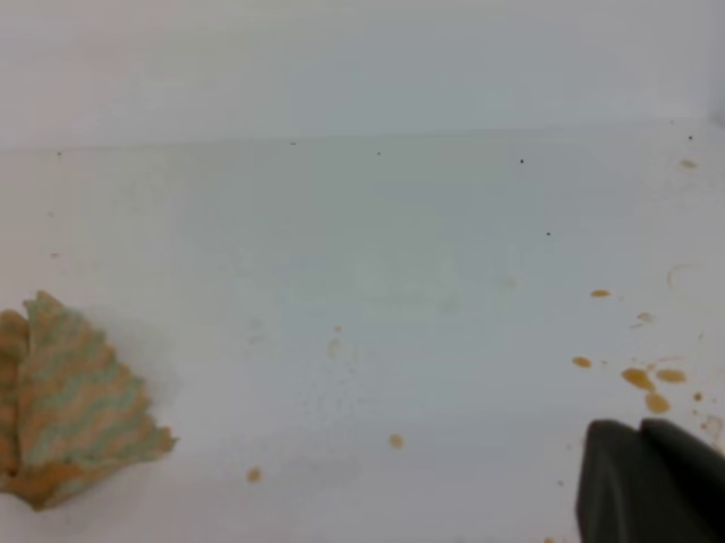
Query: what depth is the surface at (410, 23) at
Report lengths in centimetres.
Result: 58.9 centimetres
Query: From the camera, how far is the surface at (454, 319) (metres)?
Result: 0.421 metres
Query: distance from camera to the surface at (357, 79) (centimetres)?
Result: 60.8 centimetres
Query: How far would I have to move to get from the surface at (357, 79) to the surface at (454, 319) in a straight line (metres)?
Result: 0.282 metres
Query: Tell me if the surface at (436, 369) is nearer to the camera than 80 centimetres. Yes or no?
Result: Yes
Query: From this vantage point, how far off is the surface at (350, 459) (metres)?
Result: 0.325 metres
